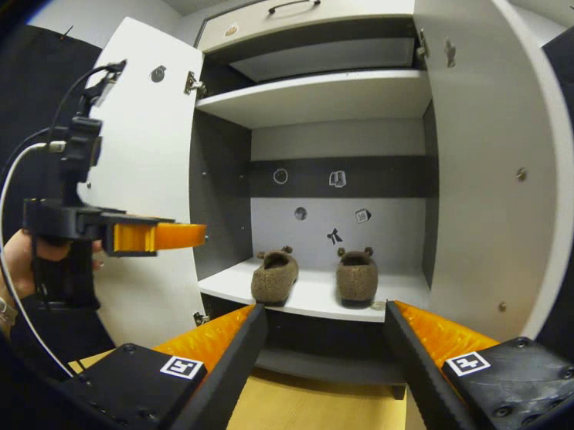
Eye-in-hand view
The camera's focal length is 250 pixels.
Input: Determine whether the point at 122,150 is positioned at a distance of less than 19 inches from the camera.
Output: Yep.
Input: Depth to the point at 466,209, please. Give it in inches. Tell me briefly.
Output: The point at 466,209 sits 7.8 inches from the camera.
Input: How far is the point at 422,64 from where the picture was taken, in inches? Tell me briefly.
Output: The camera sees the point at 422,64 at a depth of 12.7 inches.
Input: If you stretched a string from the point at 334,193 straight to the point at 422,64, how long would it be, in inches? Tell me briefly.
Output: Between the point at 334,193 and the point at 422,64, the distance is 16.7 inches.
Input: How far from the camera would you say the point at 188,315 is, in inches? Tell me briefly.
Output: The camera is separated from the point at 188,315 by 18.4 inches.
Input: 15 inches — is the point at 336,248 closer than that to the camera?
Output: Nope.
